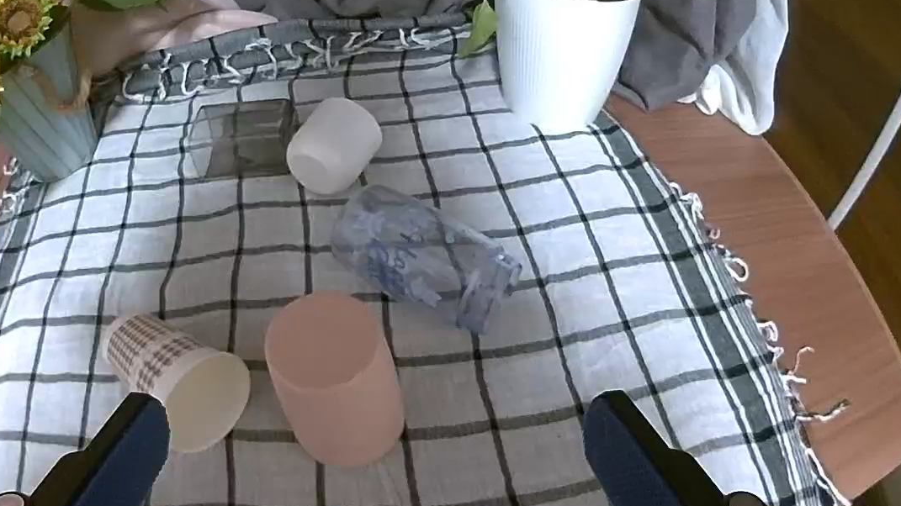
1. What's the white cup @ (332,147)'s width (centimeters)? Roughly is fine.
6
2. What's the camera depth reading for the white cup @ (332,147) (centimeters)? Roughly is fine.
42
3. Now determine: the pink cup @ (332,371) or the white pot, which is farther from the camera?
white pot
